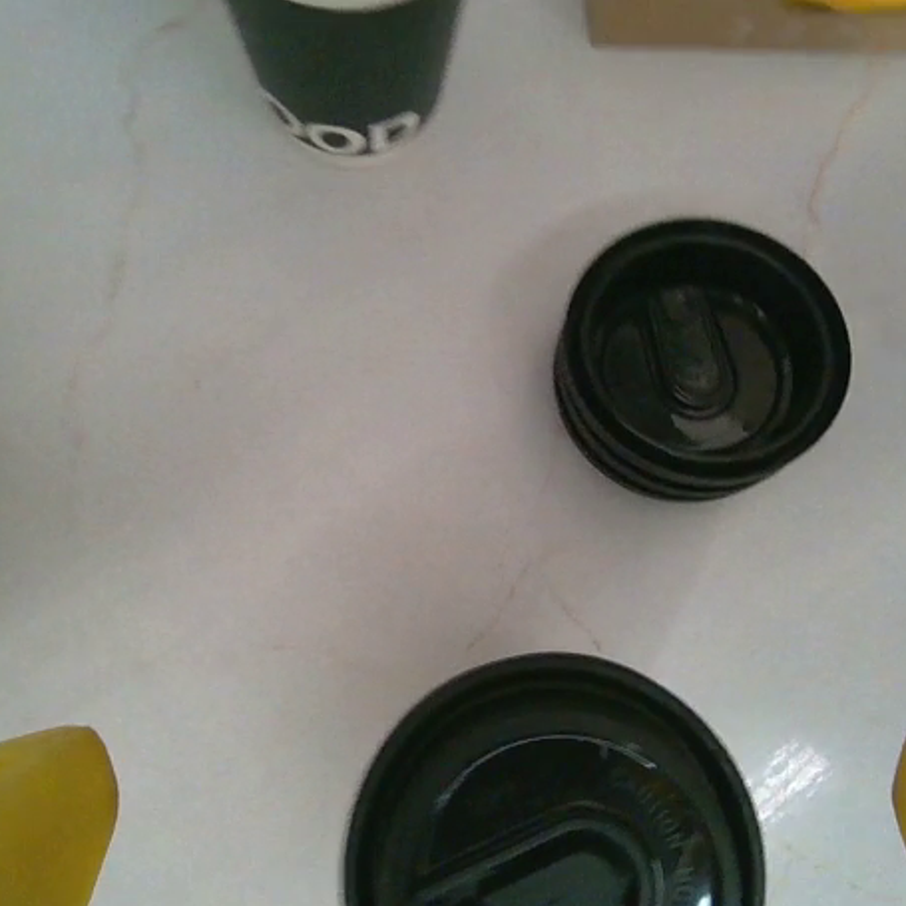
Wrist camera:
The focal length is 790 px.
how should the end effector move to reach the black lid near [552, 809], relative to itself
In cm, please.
1.1 centimeters right, 5.6 centimeters down, 4.3 centimeters forward

